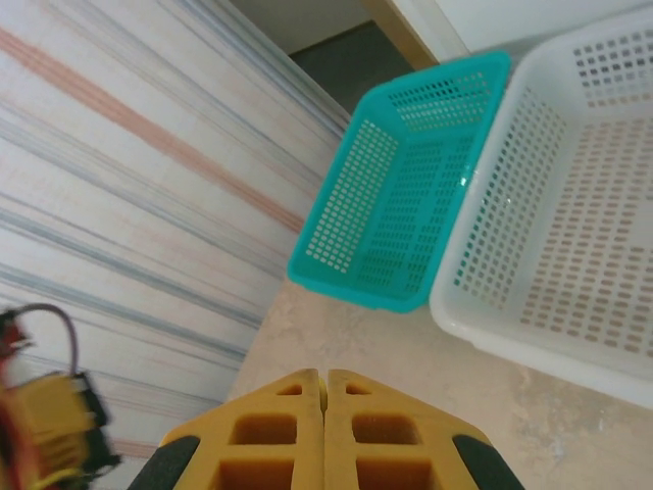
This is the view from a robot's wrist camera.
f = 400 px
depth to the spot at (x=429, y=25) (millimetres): 641
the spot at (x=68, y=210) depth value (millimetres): 630
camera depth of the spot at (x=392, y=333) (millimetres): 554
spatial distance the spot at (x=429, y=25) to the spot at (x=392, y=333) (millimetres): 488
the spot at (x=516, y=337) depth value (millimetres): 344
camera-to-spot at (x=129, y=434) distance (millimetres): 731
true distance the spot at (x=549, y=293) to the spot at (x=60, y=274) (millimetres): 692
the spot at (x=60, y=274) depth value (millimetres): 635
